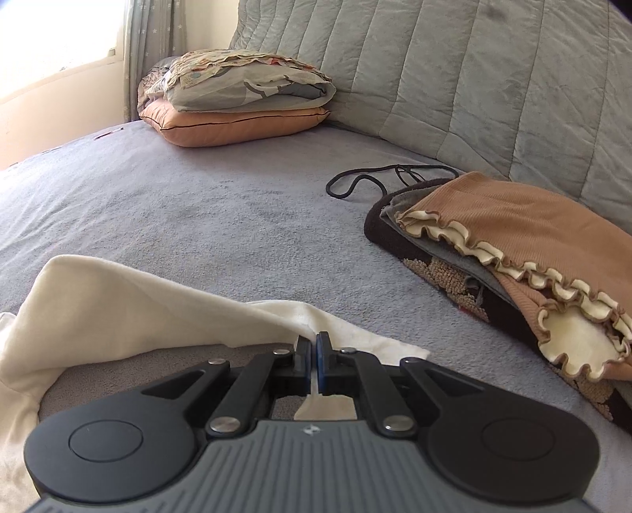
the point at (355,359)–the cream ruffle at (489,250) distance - 17 cm
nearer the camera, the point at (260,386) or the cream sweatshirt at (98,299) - the point at (260,386)
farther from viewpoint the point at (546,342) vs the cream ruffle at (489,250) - the cream ruffle at (489,250)
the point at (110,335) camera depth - 17 cm
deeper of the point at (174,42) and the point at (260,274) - the point at (174,42)
